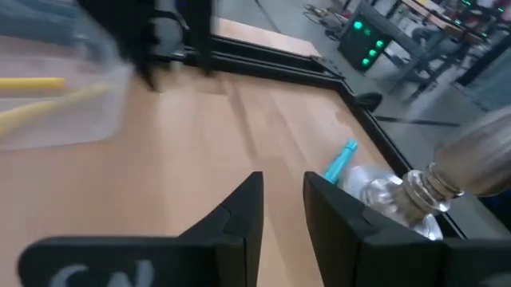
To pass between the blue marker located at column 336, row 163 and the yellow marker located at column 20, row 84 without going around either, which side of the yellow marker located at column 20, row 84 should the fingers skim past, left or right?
right
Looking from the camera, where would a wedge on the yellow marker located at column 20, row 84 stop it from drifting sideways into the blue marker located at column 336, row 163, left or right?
right
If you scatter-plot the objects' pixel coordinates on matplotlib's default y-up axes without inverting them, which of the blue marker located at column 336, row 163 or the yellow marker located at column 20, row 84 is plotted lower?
the yellow marker
